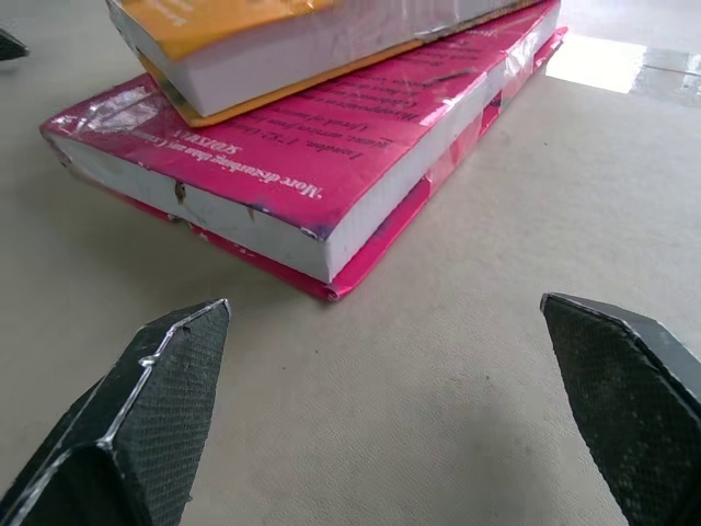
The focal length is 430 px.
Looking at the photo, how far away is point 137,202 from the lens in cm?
18.4

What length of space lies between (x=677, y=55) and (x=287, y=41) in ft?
0.70

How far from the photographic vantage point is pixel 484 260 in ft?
0.47

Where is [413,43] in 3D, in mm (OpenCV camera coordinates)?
(31, -100, 194)

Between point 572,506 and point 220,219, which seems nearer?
point 572,506

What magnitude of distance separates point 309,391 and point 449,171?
0.11 meters

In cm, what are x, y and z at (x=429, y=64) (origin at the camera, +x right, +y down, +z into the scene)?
(3.7, -8.8, 18.8)

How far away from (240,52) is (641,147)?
165mm

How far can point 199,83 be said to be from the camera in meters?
0.15

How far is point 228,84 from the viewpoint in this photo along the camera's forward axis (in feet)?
0.52

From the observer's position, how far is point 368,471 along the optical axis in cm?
10.1

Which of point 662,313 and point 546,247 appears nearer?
point 662,313

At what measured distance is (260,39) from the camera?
15.6cm

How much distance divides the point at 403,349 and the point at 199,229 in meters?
0.09

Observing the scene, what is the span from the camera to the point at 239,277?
0.15 m

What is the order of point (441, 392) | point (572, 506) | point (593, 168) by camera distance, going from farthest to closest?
1. point (593, 168)
2. point (441, 392)
3. point (572, 506)

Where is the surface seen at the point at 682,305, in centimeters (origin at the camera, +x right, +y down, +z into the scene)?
(9.7, 1.2, 12.3)

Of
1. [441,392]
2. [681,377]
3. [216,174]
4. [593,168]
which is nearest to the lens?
[681,377]

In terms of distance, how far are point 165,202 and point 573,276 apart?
144 millimetres

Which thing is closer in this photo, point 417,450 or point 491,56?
point 417,450

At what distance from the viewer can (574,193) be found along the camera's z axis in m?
0.16

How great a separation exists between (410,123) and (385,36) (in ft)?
0.19

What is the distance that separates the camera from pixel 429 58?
0.631 ft
